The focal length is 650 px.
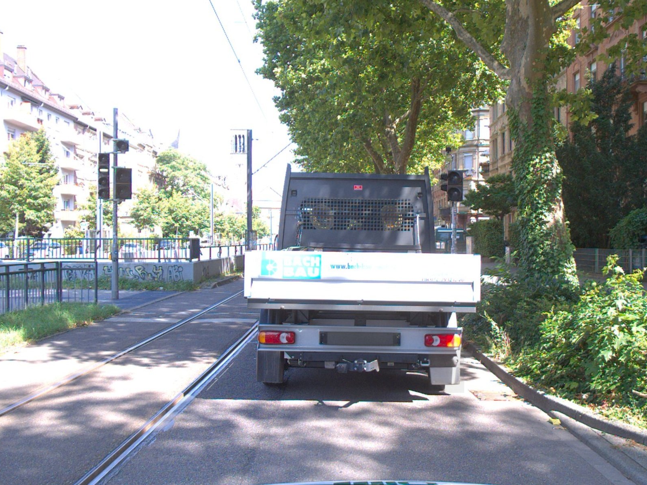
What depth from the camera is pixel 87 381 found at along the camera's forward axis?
23.4 ft

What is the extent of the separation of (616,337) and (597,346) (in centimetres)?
53

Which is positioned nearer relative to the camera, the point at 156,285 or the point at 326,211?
the point at 326,211

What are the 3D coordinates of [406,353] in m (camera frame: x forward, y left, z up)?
(6.14, -0.78, -1.00)

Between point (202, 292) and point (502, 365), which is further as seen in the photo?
point (202, 292)

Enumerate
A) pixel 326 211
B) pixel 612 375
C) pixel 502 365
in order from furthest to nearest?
pixel 326 211 → pixel 502 365 → pixel 612 375

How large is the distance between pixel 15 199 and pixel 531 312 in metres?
44.9

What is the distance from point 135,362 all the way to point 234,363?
4.00 feet

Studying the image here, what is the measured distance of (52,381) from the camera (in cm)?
720

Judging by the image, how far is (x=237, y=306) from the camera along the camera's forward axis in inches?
596

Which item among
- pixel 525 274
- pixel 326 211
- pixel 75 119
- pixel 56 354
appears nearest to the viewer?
pixel 326 211

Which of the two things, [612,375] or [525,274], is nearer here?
[612,375]

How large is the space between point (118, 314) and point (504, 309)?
7692 millimetres

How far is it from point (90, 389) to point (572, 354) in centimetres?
486

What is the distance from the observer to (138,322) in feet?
40.0

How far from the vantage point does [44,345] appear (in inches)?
375

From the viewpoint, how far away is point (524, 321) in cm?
865

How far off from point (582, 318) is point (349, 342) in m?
2.44

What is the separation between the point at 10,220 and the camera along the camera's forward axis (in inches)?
1857

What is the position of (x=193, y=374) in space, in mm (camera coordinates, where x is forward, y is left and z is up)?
(7416, 1462, -1410)

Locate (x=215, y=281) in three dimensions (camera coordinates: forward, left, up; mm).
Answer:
(21768, 3556, -1216)

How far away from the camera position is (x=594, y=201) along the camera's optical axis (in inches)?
965

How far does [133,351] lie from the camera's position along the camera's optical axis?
30.2ft
